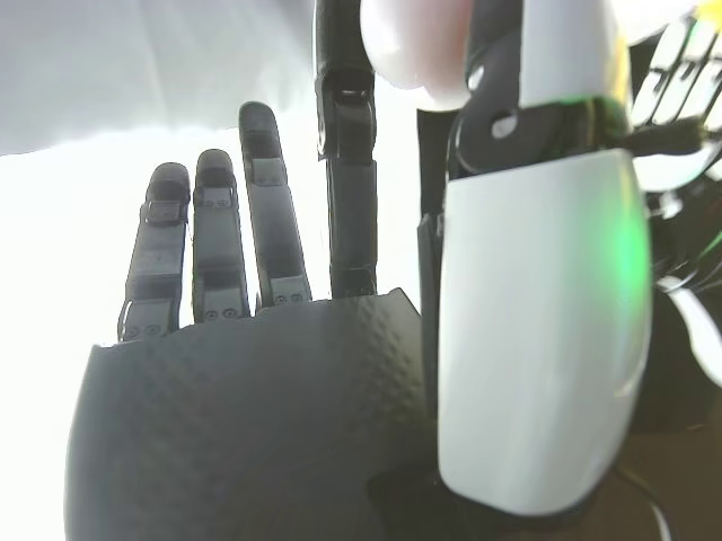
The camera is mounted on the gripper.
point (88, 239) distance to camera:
242 mm
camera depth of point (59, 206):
224 mm
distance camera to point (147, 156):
255 mm
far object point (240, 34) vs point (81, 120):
Point (240, 34)
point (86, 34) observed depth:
206 mm
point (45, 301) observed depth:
232 mm
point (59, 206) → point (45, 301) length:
65 mm
